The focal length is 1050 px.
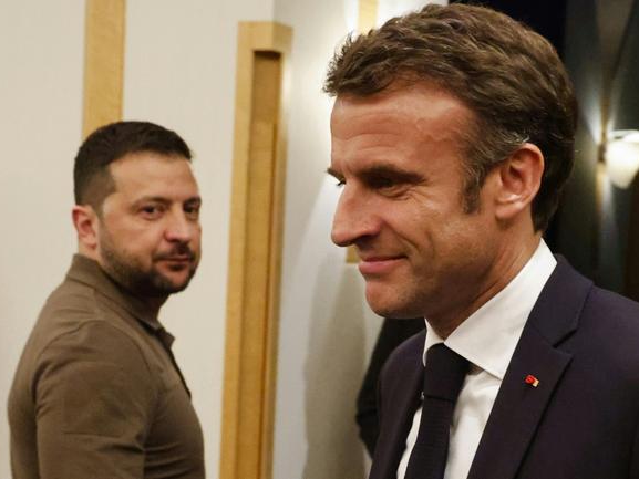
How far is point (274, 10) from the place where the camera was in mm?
2865

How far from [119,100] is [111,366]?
1133 millimetres

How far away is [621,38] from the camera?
3.52 m

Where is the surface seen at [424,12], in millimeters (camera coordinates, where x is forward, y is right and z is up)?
(1292, 130, 281)

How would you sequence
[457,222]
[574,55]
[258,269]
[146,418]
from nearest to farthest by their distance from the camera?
1. [457,222]
2. [146,418]
3. [258,269]
4. [574,55]

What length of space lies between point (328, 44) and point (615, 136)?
1.05 metres

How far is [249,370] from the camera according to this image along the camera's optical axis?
2.94 meters

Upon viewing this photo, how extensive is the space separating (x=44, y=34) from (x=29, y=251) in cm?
66

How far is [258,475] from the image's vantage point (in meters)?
2.95

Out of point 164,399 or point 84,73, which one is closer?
point 164,399

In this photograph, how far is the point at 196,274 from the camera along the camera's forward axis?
2.97 m

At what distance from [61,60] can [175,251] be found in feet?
3.04

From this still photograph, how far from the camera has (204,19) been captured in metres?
2.93

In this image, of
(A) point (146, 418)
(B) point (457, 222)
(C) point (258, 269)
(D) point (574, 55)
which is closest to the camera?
(B) point (457, 222)

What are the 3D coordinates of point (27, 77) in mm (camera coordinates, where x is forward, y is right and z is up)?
(3167, -882, 488)

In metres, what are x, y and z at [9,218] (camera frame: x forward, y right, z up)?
(3.24, -0.96, 0.06)

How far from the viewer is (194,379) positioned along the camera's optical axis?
2987 mm

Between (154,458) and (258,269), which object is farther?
(258,269)

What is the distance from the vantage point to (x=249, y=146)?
2897 millimetres

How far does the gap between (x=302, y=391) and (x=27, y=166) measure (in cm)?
108

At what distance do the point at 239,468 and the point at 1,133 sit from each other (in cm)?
125

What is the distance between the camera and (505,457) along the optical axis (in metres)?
1.16

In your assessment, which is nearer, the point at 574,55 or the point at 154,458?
the point at 154,458
